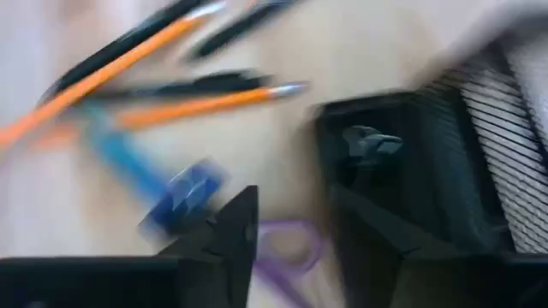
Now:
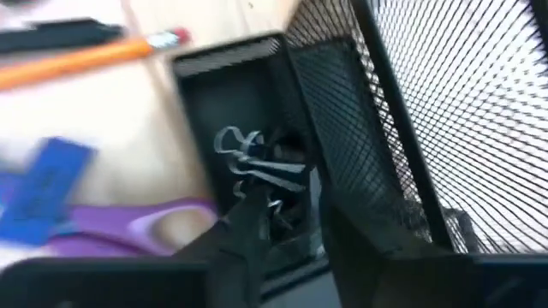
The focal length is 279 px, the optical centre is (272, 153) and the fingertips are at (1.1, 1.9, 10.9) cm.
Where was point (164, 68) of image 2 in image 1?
[303, 112]
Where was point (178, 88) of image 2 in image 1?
[313, 128]
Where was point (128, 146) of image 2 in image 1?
[258, 172]
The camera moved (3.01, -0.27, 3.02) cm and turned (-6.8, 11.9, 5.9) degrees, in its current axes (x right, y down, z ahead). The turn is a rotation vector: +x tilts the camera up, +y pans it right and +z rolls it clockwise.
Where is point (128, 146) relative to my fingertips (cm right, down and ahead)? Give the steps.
Match in image 1: (258, 172)
Lens distortion: small
Without the rotation = (258, 172) rotated by (6.8, -11.9, -5.9) degrees = (199, 143)
Parallax in x = 199 − 128 = 71 px
Pixels from centre = 199 − 272 = -73 px
Depth = (focal length × move right − pixels from centre × move ahead) / parallax = (279 × 3.01 − (-73) × 3.02) / 71 = (839.79 − (-220.46)) / 71 = 1060.25 / 71 = 14.9 cm
Right of the camera = (x − centre x) × depth / focal length = (128 − 272) × 14.9 / 279 = -7.7 cm
Down from the camera = (y − centre y) × depth / focal length = (146 − 153) × 14.9 / 279 = -0.4 cm
Offset = (right, down, depth) − fingertips = (-7.7, -0.4, 14.9) − (1.1, 1.9, 10.9) = (-8.8, -2.3, 4.0) cm
Between the fingers? no
